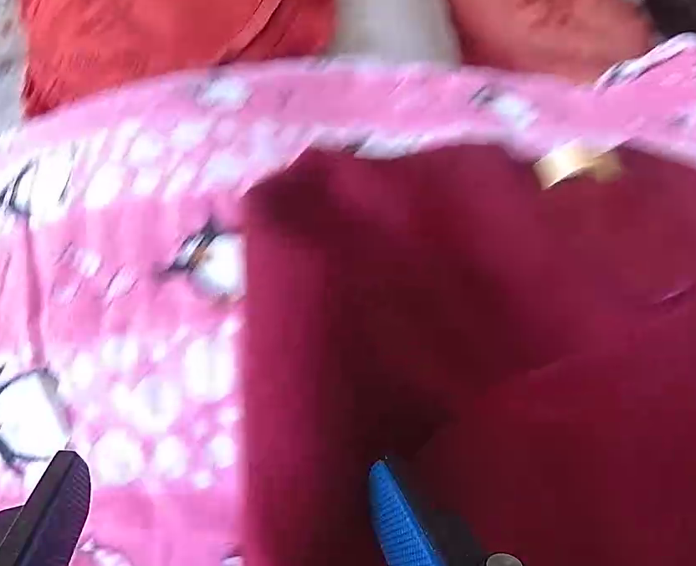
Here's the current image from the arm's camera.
the pink penguin blanket @ (33, 312) depth estimate = 8 inches.
